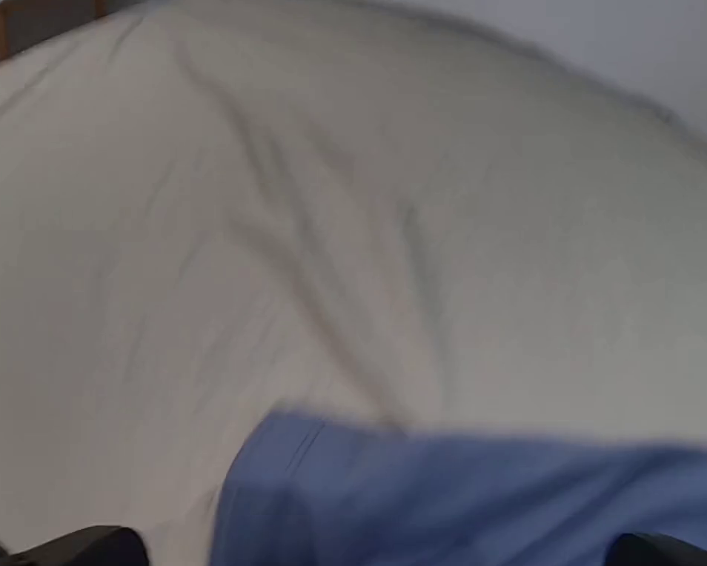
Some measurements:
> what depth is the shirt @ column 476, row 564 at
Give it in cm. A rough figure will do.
Around 17 cm.
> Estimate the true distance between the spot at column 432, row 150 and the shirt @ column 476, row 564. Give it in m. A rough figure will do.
Around 0.40 m.
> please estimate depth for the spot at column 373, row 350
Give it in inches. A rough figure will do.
Around 10 in.
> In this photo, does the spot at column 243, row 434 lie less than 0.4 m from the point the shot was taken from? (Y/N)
Y.
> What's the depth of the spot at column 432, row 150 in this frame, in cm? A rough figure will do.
Around 45 cm.
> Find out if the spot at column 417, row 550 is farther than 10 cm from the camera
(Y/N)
Y.
